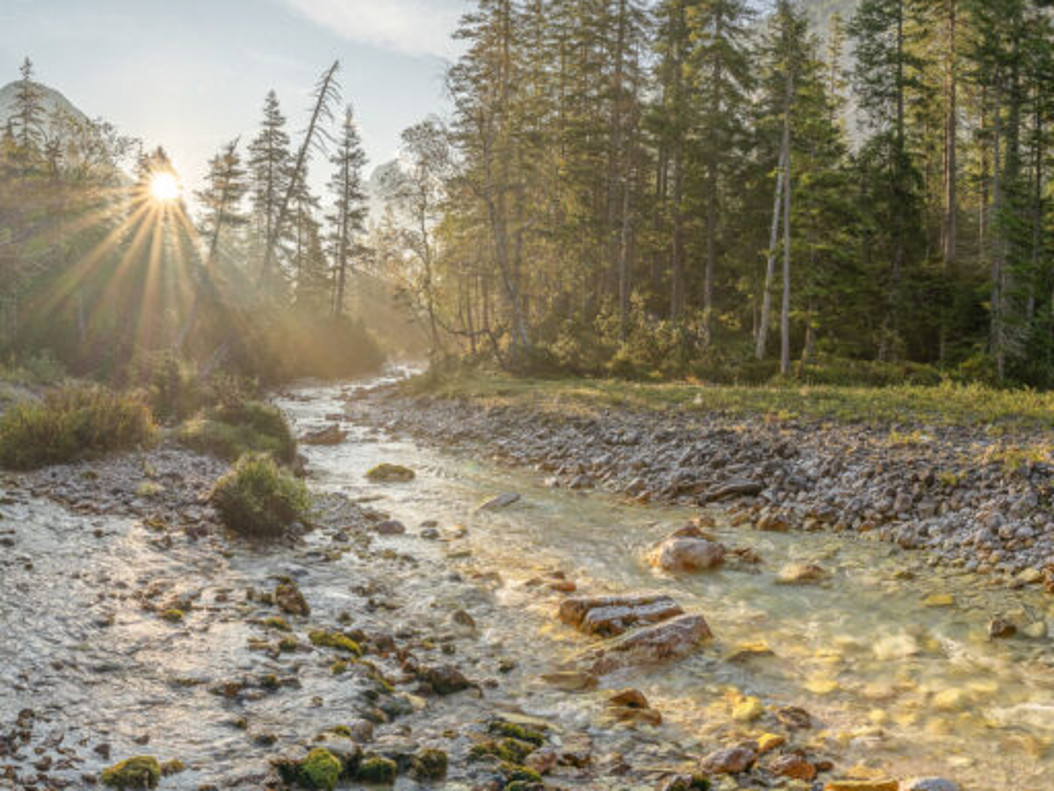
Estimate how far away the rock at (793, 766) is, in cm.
520.7
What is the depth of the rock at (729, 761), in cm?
526.6
